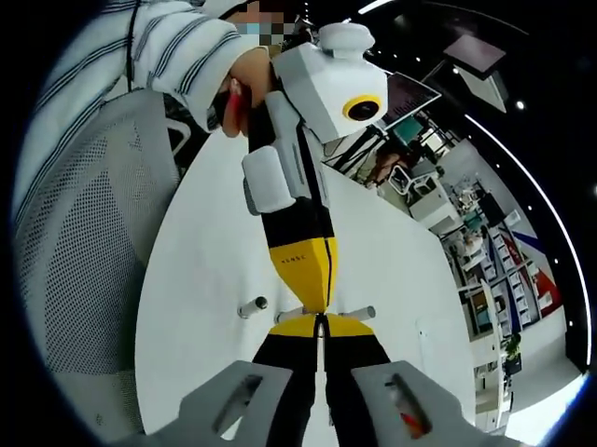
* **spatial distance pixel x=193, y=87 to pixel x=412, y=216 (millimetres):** 3616
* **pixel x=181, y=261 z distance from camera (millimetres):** 203
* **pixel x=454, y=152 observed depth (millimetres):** 4360
